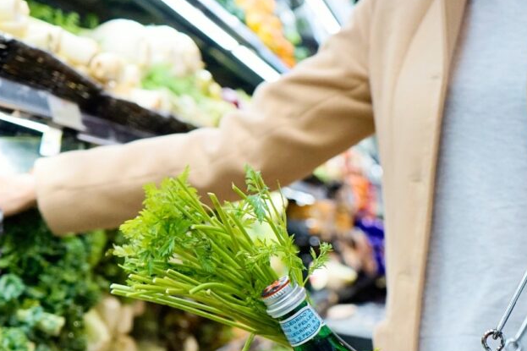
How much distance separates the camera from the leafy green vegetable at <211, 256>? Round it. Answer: The camera is 46 inches from the leafy green vegetable at <211, 256>.
